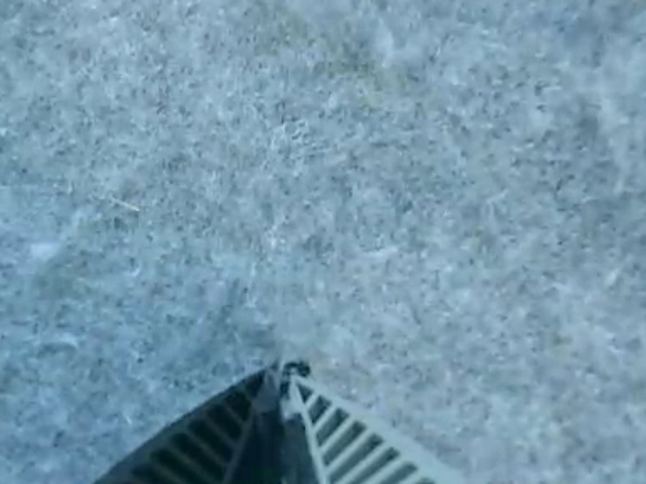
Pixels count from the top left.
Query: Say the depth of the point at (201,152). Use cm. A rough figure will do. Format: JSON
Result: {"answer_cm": 14}
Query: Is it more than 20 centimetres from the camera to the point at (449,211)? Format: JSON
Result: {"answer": false}
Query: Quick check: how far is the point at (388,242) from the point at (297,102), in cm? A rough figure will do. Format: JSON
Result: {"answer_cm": 3}
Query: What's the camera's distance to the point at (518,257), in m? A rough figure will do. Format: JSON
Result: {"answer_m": 0.13}
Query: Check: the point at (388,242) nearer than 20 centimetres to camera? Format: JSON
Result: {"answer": true}
